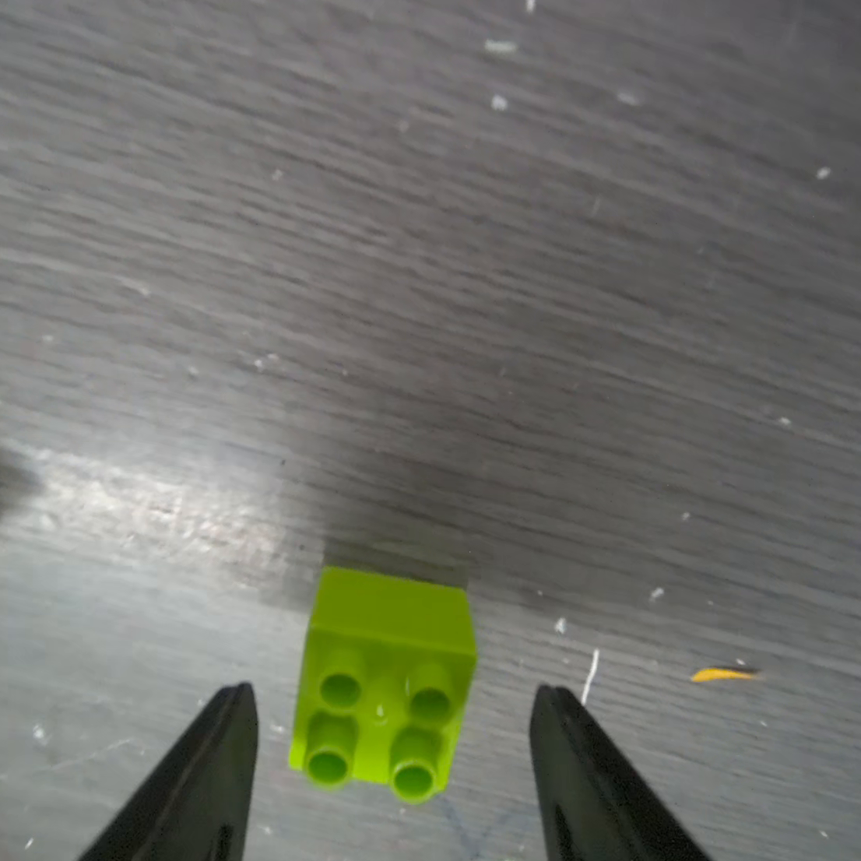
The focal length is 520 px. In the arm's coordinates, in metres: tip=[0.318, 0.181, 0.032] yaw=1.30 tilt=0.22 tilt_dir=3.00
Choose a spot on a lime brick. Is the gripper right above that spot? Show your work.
Lime brick: pixel (392, 651)
Going straight down, the gripper lands at: (409, 712)
Error right in the image ≈ -0.003 m
Error up in the image ≈ 0.012 m
Image right, in the arm's axes = (cos(yaw), sin(yaw)) = (cos(1.30), sin(1.30)) = (0.267, 0.964)
Image up, in the arm's axes = (-sin(yaw), cos(yaw)) = (-0.964, 0.267)
Move = error right × image right + error up × image up = -0.003 × (0.267, 0.964) + 0.012 × (-0.964, 0.267) = (-0.012, 0.000) m
Target = tip + move = (0.318, 0.181) + (-0.012, 0.000) = (0.306, 0.181) m
Length of the move = √((-0.012)² + 0.000²) = 0.012 m
Lined up (within 0.02 m)? 0.012 < 0.02, so yes
